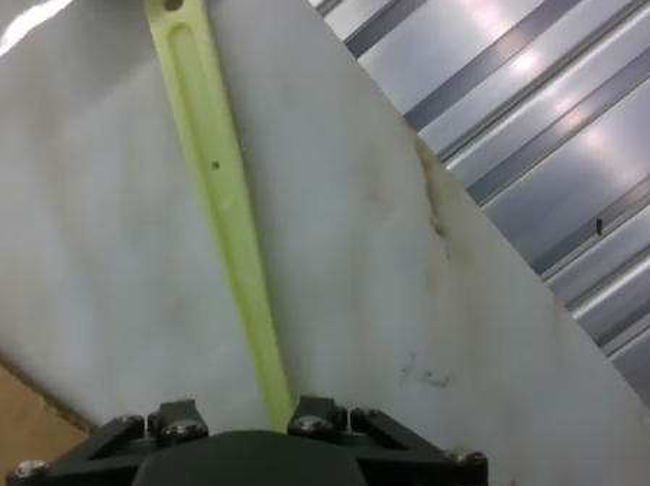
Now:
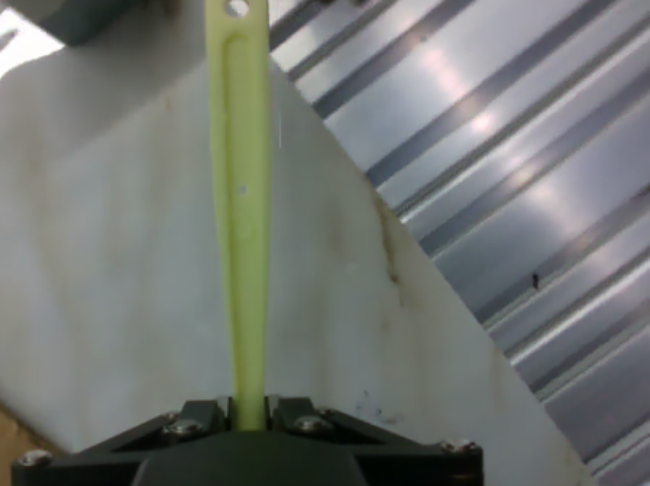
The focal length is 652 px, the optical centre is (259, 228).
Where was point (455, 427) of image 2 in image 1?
[510, 388]
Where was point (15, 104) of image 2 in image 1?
[25, 64]
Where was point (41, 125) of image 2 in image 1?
[54, 84]
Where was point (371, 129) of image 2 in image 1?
[408, 68]
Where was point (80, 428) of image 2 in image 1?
[110, 403]
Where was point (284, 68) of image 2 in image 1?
[313, 2]
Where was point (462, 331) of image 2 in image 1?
[517, 285]
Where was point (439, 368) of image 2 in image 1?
[493, 325]
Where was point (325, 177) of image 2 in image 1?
[359, 123]
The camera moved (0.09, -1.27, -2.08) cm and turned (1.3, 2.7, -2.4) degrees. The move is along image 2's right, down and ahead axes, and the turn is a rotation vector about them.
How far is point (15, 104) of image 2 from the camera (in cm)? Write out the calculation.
Same point in image 1: (25, 64)
Lens distortion: small
Corrected for the turn = (25, 64) rotated by (-1.3, -2.7, 2.4) degrees = (-2, 66)
Disparity in y = 66 - 104 = -38 px
Pixels from centre = 66 - 228 = -162 px
Depth = (focal length * move down - pixels from centre * move ahead) / disparity = (652 * (-1.27) - (-162) * (-2.08)) / (-38) = (-828.04 - 336.96) / (-38) = -1165 / (-38) = 30.7 cm
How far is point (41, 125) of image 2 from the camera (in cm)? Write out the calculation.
Same point in image 1: (54, 84)
Lens distortion: small
Corrected for the turn = (54, 84) rotated by (-1.3, -2.7, 2.4) degrees = (27, 88)
Disparity in y = 88 - 125 = -37 px
Pixels from centre = 88 - 228 = -140 px
Depth = (focal length * move down - pixels from centre * move ahead) / disparity = (652 * (-1.27) - (-140) * (-2.08)) / (-37) = (-828.04 - 291.2) / (-37) = -1119.24 / (-37) = 30.2 cm
